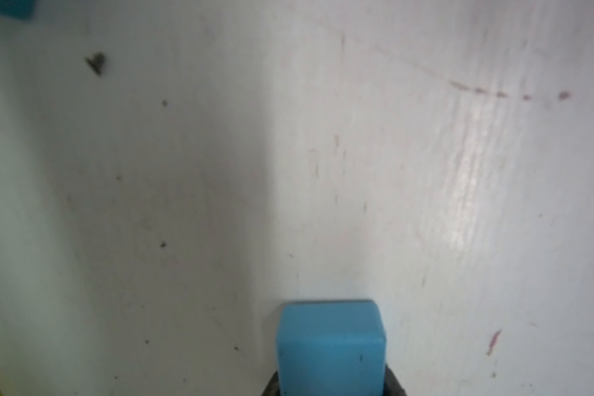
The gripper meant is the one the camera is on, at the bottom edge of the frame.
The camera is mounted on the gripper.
Prompt: If the end effector should aim straight at the blue block seen at (329, 335), what in-plane move is needed?
(1) 1 mm to the left, 33 mm down
(2) 1 mm to the left, 33 mm up
Response: 2

Prompt: Give me the range from the camera to the blue block seen at (329, 335).
(1) 39 mm
(2) 71 mm
Response: 2

